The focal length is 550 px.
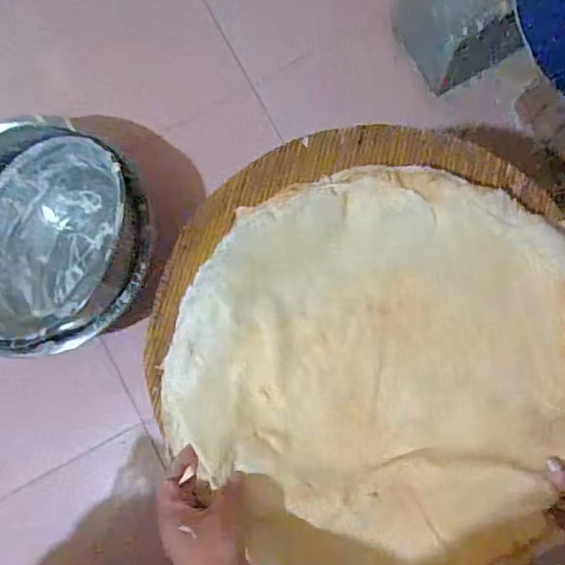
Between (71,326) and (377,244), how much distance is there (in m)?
0.626

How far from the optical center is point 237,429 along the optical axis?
552 millimetres

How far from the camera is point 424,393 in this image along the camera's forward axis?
55.9cm

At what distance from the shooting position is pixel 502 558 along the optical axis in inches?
20.05

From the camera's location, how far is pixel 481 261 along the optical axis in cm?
56.3

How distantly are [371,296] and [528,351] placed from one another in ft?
0.556

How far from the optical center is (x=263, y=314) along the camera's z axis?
575 millimetres

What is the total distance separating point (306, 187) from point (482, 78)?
2.204ft

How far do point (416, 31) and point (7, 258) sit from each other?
0.880 meters

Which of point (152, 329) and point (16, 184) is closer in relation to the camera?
point (152, 329)

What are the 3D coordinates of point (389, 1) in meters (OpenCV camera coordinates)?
(0.211, -0.549, 1.107)

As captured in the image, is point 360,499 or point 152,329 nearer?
point 360,499

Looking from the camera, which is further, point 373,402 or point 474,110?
point 474,110

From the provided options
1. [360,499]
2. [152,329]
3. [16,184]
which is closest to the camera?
[360,499]

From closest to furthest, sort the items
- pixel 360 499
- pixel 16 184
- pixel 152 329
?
pixel 360 499 → pixel 152 329 → pixel 16 184

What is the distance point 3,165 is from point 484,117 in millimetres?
916

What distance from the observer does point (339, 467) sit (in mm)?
542

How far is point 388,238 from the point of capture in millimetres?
571

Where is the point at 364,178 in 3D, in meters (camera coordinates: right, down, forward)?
(0.085, -0.107, 0.577)

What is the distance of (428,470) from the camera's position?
0.532 metres

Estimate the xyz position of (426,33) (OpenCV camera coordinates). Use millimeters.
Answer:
(261, -448, 1014)

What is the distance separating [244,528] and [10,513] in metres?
0.779

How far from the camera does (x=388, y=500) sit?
1.737ft
